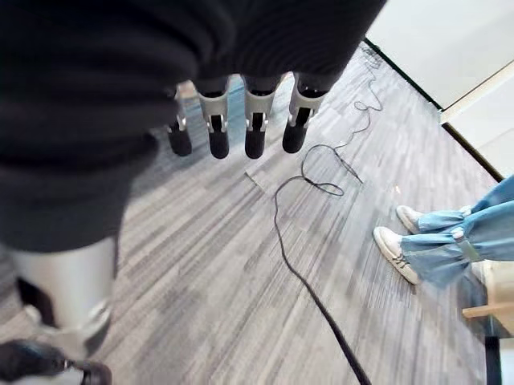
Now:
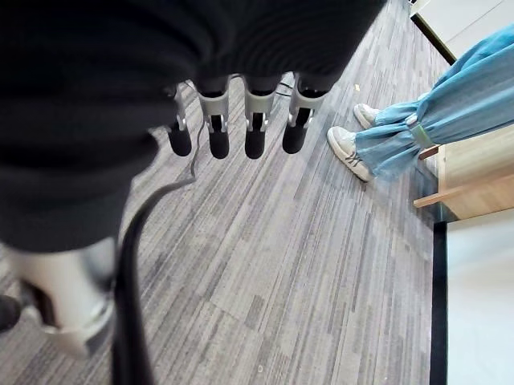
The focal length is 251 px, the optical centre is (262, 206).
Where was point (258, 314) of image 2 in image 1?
out of view
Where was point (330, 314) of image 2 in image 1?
out of view
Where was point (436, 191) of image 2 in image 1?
on the gripper
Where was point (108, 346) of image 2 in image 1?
out of view
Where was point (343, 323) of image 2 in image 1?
out of view
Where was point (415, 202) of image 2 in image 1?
on the gripper
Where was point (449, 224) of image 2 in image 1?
on the gripper
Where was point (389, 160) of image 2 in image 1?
on the gripper
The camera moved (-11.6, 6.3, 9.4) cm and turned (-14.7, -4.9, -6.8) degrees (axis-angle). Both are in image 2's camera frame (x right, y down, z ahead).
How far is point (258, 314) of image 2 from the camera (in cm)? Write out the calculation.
Match in image 1: out of view, so can't triangulate
Estimated depth ≈ 59.6 cm
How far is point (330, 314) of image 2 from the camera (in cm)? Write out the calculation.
Match in image 1: out of view, so can't triangulate
Estimated depth ≈ 51.8 cm
